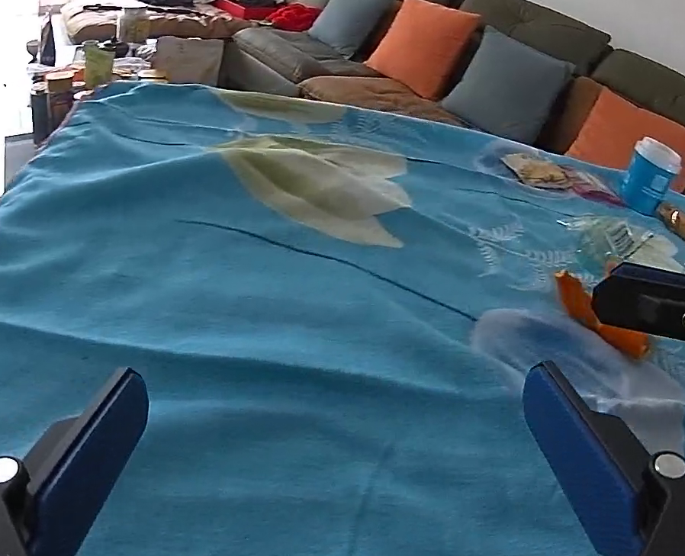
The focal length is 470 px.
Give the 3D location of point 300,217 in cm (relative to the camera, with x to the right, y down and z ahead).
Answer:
(-2.5, -3.6, 27.7)

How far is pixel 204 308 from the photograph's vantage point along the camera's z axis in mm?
203

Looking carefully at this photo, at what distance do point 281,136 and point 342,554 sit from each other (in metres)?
0.310

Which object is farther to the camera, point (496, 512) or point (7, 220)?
point (7, 220)

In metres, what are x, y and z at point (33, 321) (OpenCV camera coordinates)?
(-0.129, 0.021, 0.166)

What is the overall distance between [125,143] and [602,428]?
32.0 centimetres

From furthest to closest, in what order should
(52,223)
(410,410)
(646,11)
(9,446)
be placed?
(646,11)
(52,223)
(410,410)
(9,446)

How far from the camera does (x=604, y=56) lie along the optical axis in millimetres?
1425

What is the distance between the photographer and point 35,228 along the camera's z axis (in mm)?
207

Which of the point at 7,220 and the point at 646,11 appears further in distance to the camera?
the point at 646,11

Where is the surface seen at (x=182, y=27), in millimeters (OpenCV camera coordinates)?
(-789, -1217, 1970)

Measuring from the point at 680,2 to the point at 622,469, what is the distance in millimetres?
1957

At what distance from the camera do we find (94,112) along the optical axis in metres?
0.315

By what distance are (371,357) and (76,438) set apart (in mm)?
142

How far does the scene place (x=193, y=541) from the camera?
0.124 meters

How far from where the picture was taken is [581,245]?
1.041ft

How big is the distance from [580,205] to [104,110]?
16.89 inches

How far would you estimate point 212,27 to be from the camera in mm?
2063

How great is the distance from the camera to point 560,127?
1457 millimetres

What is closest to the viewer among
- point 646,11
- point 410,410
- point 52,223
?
point 410,410

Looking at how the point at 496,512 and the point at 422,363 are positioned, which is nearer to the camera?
the point at 496,512

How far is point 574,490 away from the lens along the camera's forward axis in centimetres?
8.2

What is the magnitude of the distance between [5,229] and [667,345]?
0.407 metres
